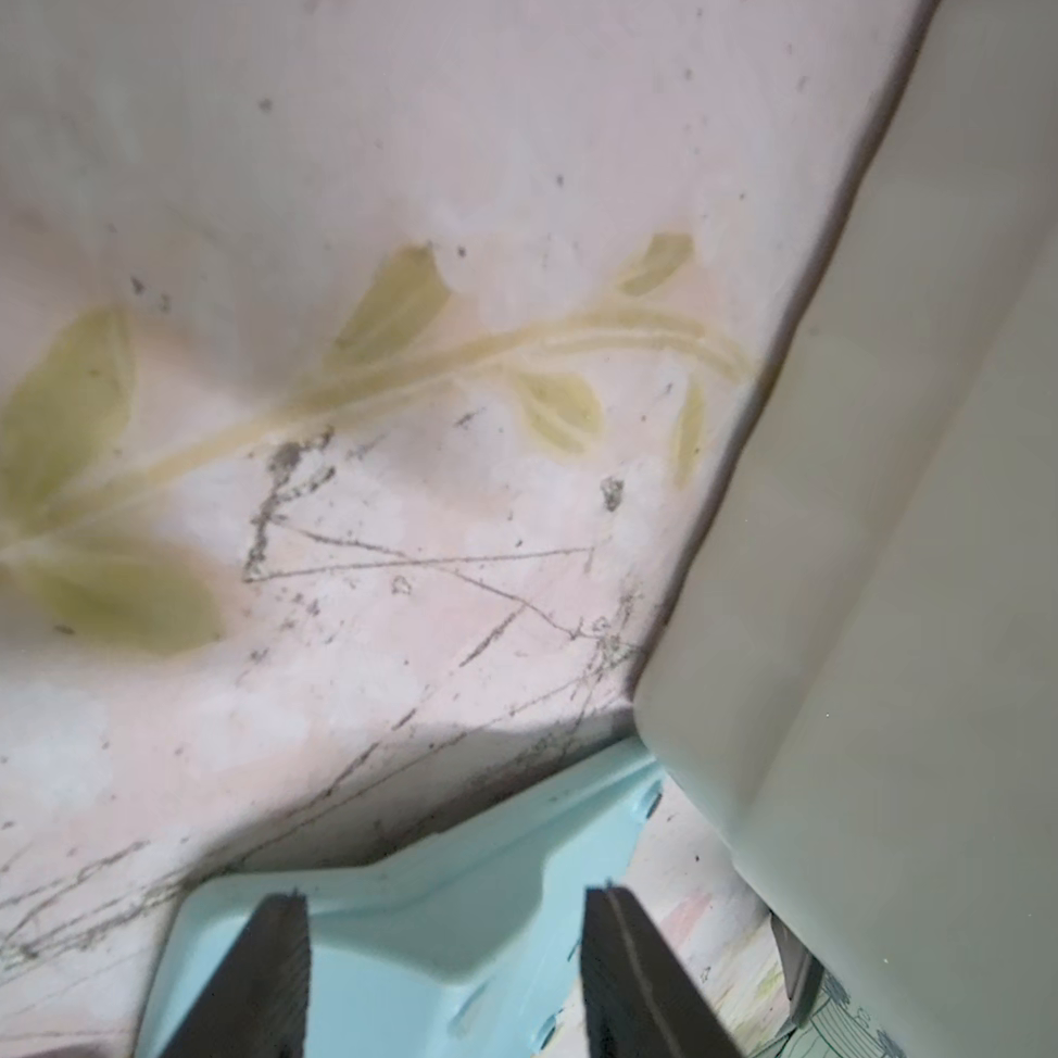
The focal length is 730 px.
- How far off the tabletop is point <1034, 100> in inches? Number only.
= 1.2
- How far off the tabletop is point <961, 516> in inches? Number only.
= 2.0
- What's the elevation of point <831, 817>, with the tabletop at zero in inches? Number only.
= 2.3
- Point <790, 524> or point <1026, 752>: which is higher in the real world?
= point <1026, 752>
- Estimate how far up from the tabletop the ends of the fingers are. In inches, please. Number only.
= 1.9
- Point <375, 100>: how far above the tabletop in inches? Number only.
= 0.0
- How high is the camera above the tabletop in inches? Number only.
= 3.6
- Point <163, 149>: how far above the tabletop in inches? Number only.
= 0.0
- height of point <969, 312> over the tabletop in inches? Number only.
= 1.4
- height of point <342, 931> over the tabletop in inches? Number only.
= 0.8
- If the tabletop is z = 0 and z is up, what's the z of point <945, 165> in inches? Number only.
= 0.8
